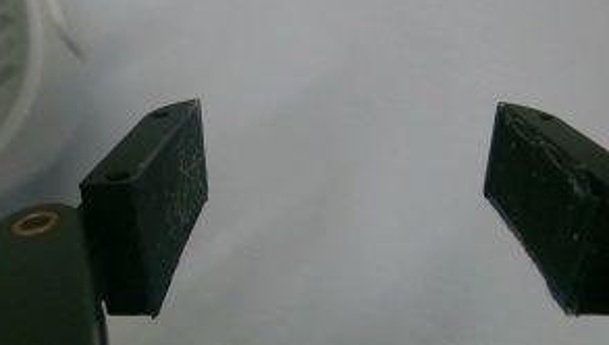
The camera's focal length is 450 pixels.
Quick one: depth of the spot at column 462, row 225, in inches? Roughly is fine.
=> The camera is separated from the spot at column 462, row 225 by 7 in.
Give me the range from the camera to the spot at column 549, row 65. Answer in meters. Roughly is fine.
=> The distance from the camera to the spot at column 549, row 65 is 0.22 m.
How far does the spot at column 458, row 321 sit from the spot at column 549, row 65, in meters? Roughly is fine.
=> From the spot at column 549, row 65 to the spot at column 458, row 321 it is 0.13 m.
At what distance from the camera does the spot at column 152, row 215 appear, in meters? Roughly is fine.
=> The spot at column 152, row 215 is at a depth of 0.08 m.
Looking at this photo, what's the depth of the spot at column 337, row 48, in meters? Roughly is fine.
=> The spot at column 337, row 48 sits 0.20 m from the camera.
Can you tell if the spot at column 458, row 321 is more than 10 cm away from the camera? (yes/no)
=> yes
